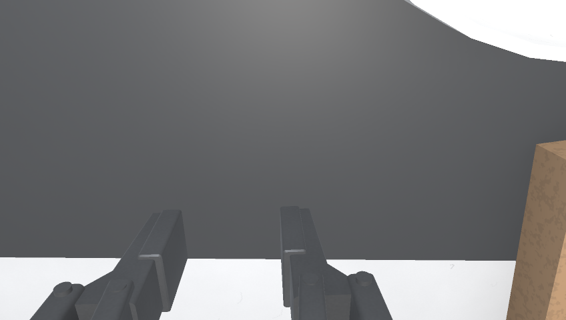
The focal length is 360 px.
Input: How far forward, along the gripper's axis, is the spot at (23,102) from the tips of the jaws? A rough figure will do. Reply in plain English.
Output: 3 centimeters more.
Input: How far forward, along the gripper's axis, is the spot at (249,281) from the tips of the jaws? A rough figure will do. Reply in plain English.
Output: 3 centimeters more.
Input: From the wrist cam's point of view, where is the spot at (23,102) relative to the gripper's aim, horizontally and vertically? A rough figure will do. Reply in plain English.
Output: 9 centimeters to the left and 5 centimeters up to line up with the spot at (23,102).
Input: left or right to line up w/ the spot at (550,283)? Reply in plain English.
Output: It's right for the spot at (550,283).
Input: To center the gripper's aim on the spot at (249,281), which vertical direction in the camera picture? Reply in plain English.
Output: Down, in the camera frame.
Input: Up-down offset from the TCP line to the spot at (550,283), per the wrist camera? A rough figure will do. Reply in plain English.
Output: Looks like 4 centimeters down.
